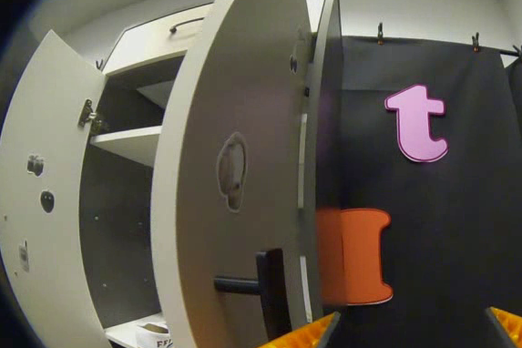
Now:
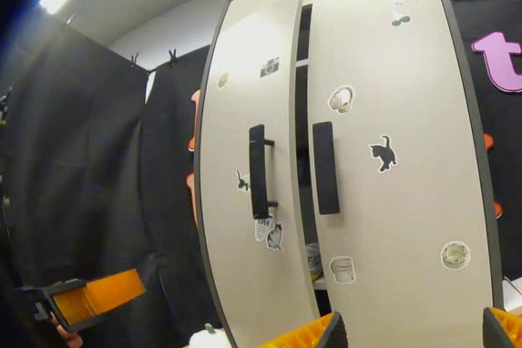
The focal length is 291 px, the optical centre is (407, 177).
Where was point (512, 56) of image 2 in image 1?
[431, 116]
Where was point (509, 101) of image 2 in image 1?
[418, 173]
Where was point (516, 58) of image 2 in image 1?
[435, 120]
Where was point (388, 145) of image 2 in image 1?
hidden
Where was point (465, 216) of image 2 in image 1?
out of view
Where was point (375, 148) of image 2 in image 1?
hidden
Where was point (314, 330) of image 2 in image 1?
on the gripper
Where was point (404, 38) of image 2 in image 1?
hidden
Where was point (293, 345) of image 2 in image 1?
on the gripper
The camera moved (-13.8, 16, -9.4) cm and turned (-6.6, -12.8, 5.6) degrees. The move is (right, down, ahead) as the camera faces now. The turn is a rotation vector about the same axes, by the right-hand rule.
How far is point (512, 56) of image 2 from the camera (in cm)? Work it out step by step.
Same point in image 1: (431, 116)
Lens distortion: too large to triangulate
Estimated depth ≈ 89.3 cm
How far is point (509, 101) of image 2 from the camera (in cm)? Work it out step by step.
Same point in image 1: (418, 173)
Lens distortion: too large to triangulate
Estimated depth ≈ 86.7 cm
